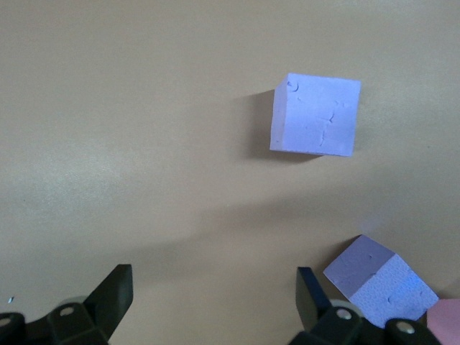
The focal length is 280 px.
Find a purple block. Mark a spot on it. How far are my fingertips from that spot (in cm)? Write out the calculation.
Where the fingertips would meet: at (214, 280), depth: about 16.4 cm
Purple block: at (315, 108), depth: about 22.4 cm
Forward = object depth - fingertip depth = 22.4 - 16.4 = 6.0 cm
Right of the fingertips: about 7.7 cm
Down from the fingertips: about -11.6 cm
Straight-line distance = sqrt(forward^2 + right^2 + down^2) = sqrt(6.0^2 + 7.7^2 + (-11.6)^2) = 15.2 cm
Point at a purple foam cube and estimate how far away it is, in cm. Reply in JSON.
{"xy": [369, 273], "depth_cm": 24.0}
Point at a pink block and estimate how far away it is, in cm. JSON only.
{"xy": [443, 316], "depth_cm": 30.5}
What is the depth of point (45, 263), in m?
0.282
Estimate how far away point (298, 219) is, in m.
0.290
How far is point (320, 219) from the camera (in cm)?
29.1
